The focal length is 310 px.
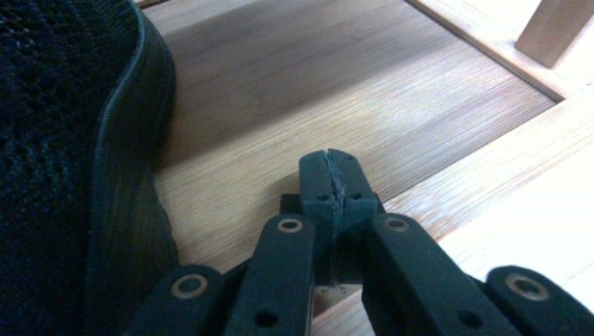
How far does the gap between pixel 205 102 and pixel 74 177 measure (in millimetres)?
85

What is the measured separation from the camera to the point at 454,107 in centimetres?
13.4

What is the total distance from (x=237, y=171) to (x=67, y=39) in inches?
2.73

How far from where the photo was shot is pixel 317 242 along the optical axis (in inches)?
3.11

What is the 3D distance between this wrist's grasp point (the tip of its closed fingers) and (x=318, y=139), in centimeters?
2.7

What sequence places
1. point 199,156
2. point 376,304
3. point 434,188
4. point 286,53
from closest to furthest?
1. point 376,304
2. point 434,188
3. point 199,156
4. point 286,53

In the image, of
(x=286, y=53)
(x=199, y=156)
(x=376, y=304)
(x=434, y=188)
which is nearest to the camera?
(x=376, y=304)

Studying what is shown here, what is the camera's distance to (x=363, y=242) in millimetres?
75

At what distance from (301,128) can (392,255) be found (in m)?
0.084

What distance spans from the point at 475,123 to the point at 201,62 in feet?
0.453

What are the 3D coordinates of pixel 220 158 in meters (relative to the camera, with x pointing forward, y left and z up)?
(0.130, 0.033, 0.004)

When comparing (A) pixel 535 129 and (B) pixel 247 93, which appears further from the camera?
(B) pixel 247 93

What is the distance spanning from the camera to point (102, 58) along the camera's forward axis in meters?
0.105

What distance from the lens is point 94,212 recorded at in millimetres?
73

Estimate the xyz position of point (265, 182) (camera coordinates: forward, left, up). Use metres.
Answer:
(0.122, 0.013, -0.006)

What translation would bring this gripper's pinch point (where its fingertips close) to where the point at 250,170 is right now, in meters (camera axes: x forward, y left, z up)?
(0.012, 0.029, 0.007)

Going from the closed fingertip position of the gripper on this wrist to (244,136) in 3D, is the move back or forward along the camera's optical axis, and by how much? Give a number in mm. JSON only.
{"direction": "forward", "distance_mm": 22}

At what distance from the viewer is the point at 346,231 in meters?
0.078

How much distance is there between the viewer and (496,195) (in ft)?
0.347

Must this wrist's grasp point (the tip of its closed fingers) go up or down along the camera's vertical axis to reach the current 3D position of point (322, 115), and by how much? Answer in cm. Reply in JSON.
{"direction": "up", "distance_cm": 3.1}

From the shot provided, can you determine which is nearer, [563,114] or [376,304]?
[376,304]

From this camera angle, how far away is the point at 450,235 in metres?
0.100

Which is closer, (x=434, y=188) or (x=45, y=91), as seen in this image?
(x=45, y=91)

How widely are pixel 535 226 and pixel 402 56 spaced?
0.095m

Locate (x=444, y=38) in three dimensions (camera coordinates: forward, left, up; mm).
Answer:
(157, -77, 68)

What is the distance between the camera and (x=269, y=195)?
118 millimetres

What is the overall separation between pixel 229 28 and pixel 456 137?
137 mm
